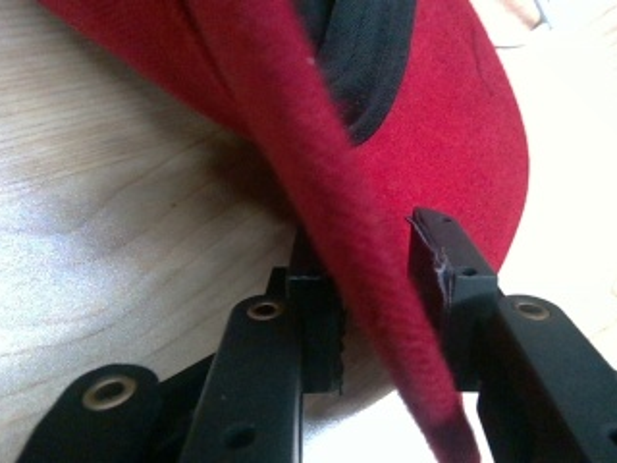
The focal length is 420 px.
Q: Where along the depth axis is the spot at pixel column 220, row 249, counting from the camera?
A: about 131 mm
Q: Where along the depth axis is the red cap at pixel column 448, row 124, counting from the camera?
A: about 173 mm
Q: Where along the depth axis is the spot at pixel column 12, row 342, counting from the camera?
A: about 107 mm
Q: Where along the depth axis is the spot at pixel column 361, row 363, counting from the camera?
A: about 118 mm
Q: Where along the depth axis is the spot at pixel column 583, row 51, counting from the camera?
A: about 242 mm
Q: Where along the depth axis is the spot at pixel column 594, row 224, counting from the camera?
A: about 189 mm
